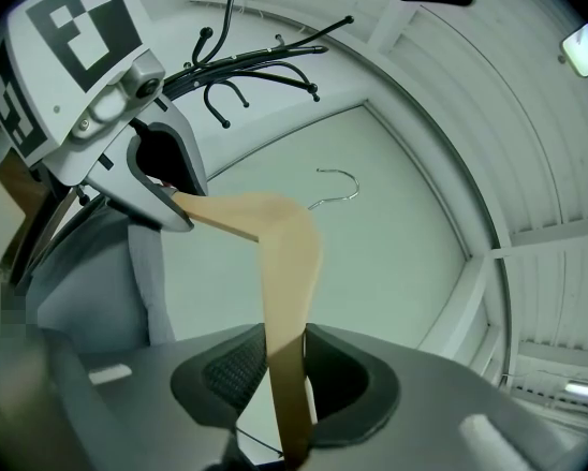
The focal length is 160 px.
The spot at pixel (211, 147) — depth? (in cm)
60.7
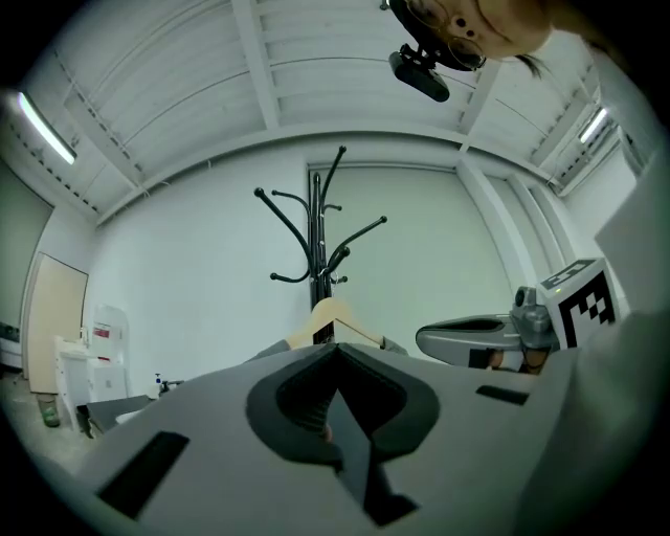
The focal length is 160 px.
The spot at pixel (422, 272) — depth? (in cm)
96.8
